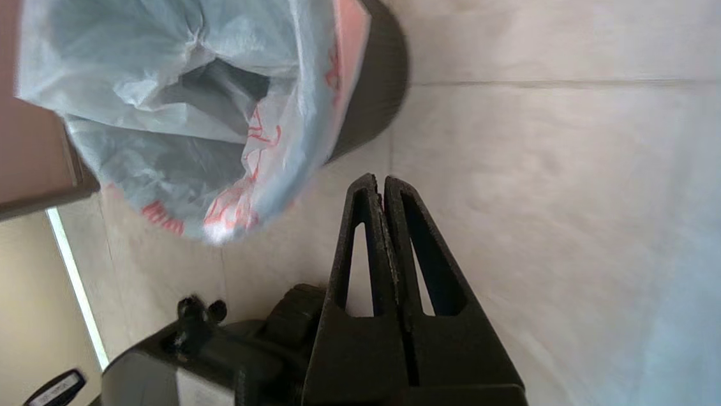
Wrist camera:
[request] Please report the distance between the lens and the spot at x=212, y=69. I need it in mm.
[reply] 418 millimetres.
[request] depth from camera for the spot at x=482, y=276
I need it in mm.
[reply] 522 millimetres.
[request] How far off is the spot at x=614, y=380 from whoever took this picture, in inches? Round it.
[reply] 19 inches.
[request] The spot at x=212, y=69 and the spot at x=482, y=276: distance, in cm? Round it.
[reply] 40 centimetres.
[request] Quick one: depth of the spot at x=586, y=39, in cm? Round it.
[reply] 41 centimetres.
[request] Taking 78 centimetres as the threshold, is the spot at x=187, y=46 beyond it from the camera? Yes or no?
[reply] No.
